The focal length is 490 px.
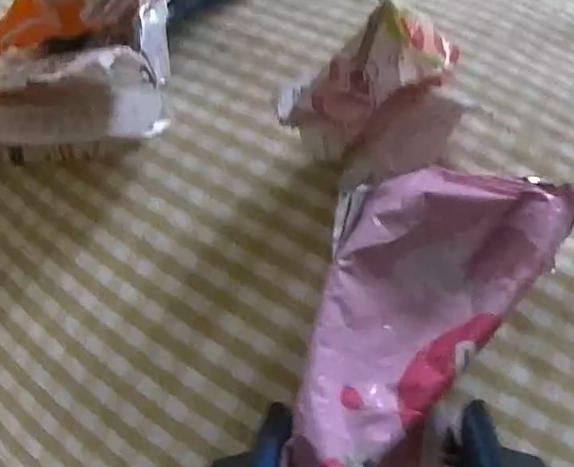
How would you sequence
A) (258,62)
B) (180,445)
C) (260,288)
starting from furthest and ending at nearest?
(258,62) > (260,288) > (180,445)

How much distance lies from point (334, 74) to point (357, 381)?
3.45 inches

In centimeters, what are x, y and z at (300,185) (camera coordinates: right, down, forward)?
(0.5, -1.7, 17.0)

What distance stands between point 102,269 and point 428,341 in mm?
113

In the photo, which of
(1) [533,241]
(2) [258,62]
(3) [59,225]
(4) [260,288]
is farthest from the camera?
(2) [258,62]

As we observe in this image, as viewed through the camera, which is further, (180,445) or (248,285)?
(248,285)

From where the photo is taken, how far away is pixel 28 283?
0.538 ft

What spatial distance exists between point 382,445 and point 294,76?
15.0 centimetres

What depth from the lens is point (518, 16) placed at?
0.690 ft

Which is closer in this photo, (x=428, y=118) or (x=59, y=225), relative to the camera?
(x=428, y=118)

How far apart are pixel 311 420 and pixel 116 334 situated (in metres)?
0.08

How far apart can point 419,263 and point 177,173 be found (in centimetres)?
10.1

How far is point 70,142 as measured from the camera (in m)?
0.17

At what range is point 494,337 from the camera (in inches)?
5.38

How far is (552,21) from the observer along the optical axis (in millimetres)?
209

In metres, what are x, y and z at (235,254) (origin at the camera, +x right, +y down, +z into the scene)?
(-0.017, 0.007, 0.159)

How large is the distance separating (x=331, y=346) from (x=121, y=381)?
0.07m

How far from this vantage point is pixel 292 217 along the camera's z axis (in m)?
0.16

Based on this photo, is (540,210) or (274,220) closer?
(540,210)

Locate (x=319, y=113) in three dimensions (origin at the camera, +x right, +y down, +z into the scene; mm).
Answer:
(9, -36, 141)

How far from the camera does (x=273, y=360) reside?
0.14 meters

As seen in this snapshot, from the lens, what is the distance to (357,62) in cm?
13.9

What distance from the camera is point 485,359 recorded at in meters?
0.13
